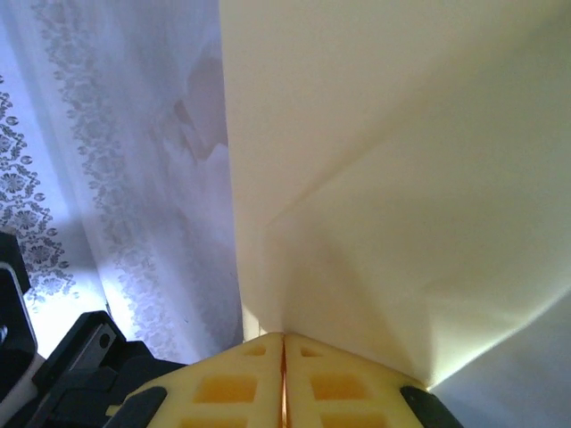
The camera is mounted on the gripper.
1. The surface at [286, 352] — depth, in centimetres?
7.7 cm
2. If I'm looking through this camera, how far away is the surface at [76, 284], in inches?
23.5 in
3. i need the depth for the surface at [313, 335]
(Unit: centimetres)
8.9 cm
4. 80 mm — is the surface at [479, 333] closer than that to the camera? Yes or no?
yes
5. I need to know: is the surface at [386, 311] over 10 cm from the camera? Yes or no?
no
